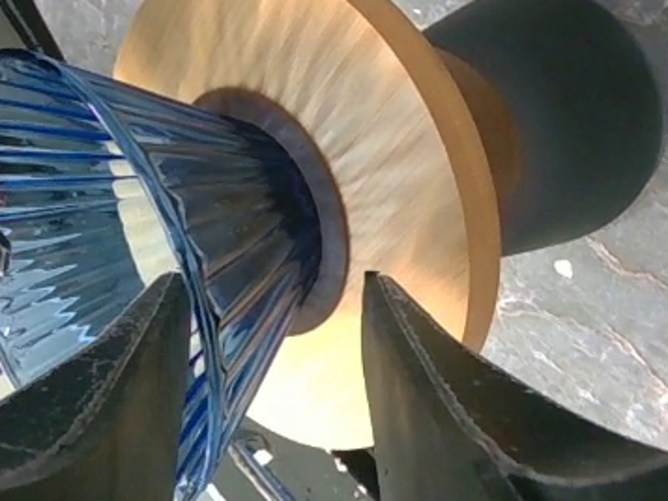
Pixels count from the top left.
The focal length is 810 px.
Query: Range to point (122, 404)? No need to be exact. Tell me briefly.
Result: Roughly 9cm from the viewpoint.
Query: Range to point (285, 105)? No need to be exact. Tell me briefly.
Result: Roughly 17cm from the viewpoint.
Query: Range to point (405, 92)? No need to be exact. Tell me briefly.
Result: Roughly 15cm from the viewpoint.
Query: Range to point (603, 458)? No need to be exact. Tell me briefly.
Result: Roughly 7cm from the viewpoint.
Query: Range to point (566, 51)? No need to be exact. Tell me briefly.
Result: Roughly 26cm from the viewpoint.
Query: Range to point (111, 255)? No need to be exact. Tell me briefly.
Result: Roughly 20cm from the viewpoint.
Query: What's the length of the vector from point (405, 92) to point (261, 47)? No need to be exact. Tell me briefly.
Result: Straight line: 4cm.
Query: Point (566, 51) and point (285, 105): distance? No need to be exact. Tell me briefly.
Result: Looks like 13cm.
